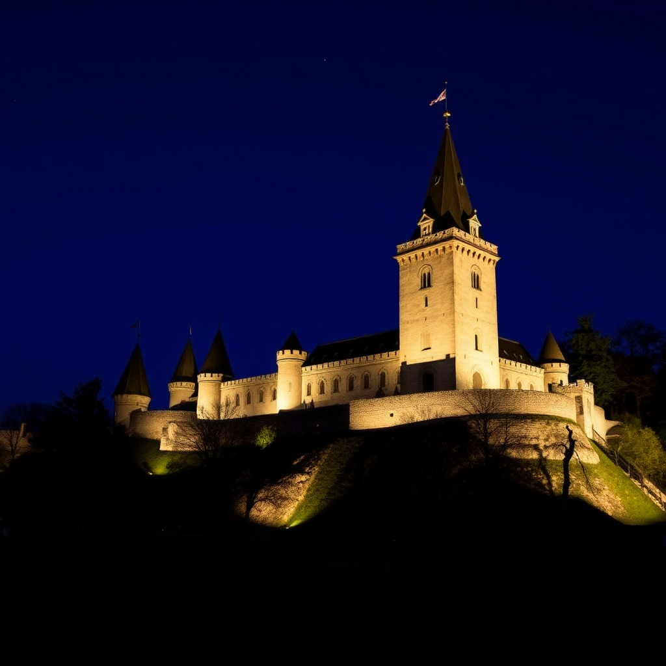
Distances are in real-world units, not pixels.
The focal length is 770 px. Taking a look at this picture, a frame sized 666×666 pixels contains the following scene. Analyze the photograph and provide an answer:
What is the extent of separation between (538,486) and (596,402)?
33812 mm

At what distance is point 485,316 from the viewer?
237 ft

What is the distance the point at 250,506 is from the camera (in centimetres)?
3897

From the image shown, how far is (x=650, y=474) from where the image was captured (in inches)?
2350

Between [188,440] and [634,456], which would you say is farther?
[188,440]

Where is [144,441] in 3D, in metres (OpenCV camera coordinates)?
(-19.54, 11.20, 79.94)

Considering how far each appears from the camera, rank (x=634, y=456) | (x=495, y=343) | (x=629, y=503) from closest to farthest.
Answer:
(x=629, y=503) → (x=634, y=456) → (x=495, y=343)

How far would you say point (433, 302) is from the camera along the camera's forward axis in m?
70.9

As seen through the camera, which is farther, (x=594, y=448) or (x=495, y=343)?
(x=495, y=343)

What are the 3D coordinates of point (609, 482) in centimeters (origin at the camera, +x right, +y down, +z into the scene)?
(1881, 1015, 5253)

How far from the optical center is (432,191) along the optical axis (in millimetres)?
77625

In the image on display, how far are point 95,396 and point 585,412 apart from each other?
4385 centimetres

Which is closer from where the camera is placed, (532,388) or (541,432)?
(541,432)

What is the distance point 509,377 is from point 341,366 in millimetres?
16950

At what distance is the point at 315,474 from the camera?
5572cm

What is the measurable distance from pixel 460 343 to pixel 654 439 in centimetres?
1755

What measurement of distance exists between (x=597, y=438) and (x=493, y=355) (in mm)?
12006

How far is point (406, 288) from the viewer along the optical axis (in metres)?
73.8

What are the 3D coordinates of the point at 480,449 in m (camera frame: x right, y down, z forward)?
(9.92, 7.86, 52.03)

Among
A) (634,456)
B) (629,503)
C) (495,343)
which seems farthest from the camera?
(495,343)

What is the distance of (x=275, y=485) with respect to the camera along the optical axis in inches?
2179

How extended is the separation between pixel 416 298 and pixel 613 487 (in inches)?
1066

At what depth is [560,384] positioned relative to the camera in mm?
74875
